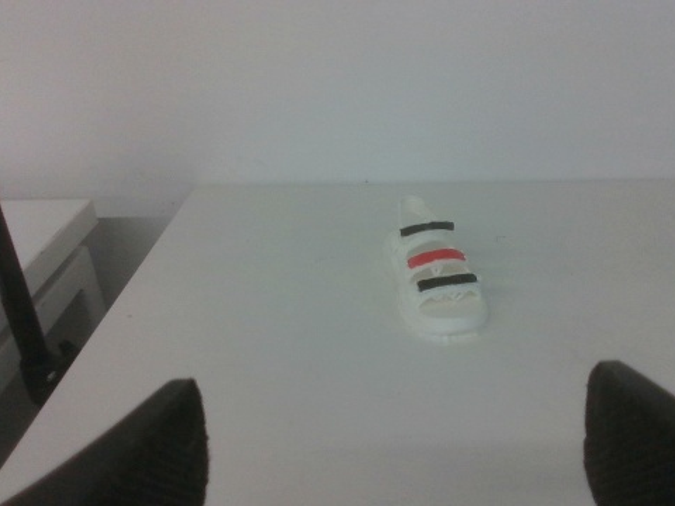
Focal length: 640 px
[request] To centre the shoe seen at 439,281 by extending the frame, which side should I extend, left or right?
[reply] Right.
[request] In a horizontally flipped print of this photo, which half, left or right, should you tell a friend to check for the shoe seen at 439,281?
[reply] Left.
